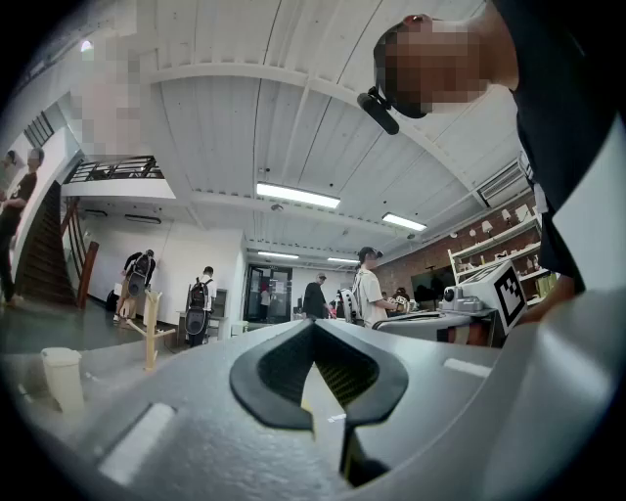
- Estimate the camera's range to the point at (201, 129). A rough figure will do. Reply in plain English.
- As far as I can tell, the point at (201, 129) is 129 cm from the camera.
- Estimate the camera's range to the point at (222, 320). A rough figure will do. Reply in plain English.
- As far as I can tell, the point at (222, 320) is 265 cm from the camera.
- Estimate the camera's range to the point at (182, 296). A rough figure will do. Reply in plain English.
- As far as I can tell, the point at (182, 296) is 262 cm from the camera.
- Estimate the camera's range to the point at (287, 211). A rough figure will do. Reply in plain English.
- As far as I can tell, the point at (287, 211) is 277 cm from the camera.
